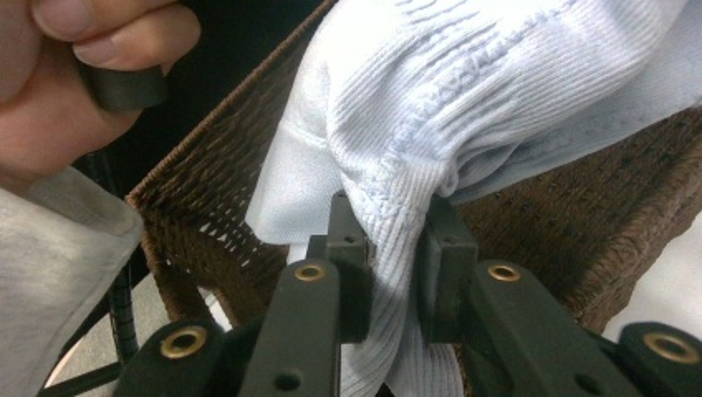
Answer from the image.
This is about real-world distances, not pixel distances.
1. Determine the distance from point column 143, row 66 to point column 78, row 131. No need to be exact. Use a full sentence.
The straight-line distance between point column 143, row 66 and point column 78, row 131 is 0.03 meters.
2. Are the camera and point column 648, row 133 separated by more than 0.4 meters?
No.
3. I want to know how far point column 78, row 131 is from the camera. No need to be exact. Use a full sentence.
Looking through the camera, point column 78, row 131 is about 0.13 meters away.
4. depth check: point column 197, row 283 beyond point column 85, row 86?
Yes.
5. Find the distance between point column 143, row 66 and the camera. No need to be exact. Use a full sentence.
The distance between the lens and point column 143, row 66 is 0.12 meters.
6. Looking at this photo, is point column 237, row 128 or point column 48, row 139 farther from where the picture was taken? Use a full sentence.
Between point column 48, row 139 and point column 237, row 128, the one that lies farther from the camera is point column 237, row 128.
